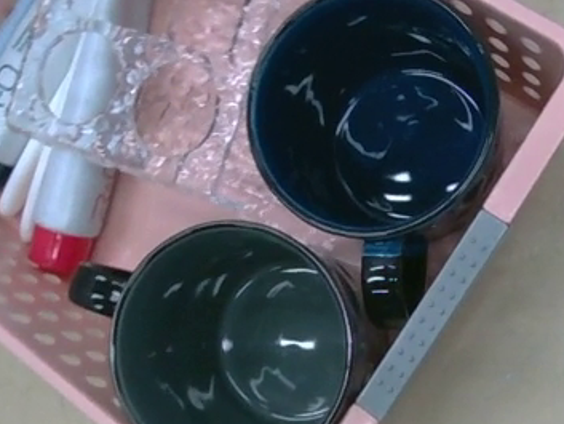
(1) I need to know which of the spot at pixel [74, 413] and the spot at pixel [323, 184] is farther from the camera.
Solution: spot at pixel [74, 413]
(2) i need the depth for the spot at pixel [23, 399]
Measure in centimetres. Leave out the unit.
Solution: 38.5
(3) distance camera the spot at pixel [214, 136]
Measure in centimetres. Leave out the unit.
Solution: 26.8
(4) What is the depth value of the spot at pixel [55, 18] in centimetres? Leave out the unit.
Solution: 30.3
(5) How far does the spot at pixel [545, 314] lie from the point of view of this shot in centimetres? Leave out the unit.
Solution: 28.9
